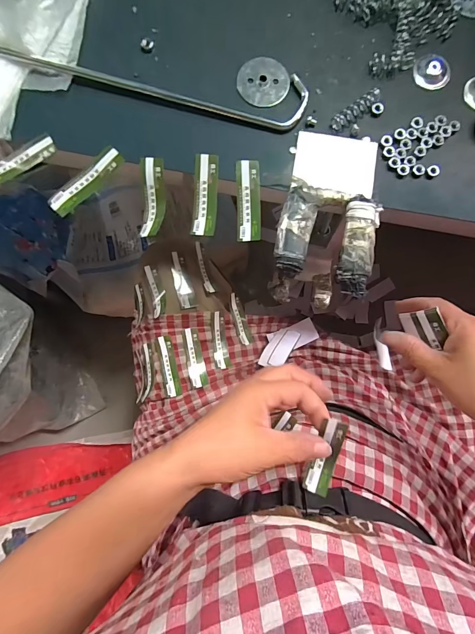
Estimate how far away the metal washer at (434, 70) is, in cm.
29.4
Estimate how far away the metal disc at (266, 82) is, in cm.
29.3
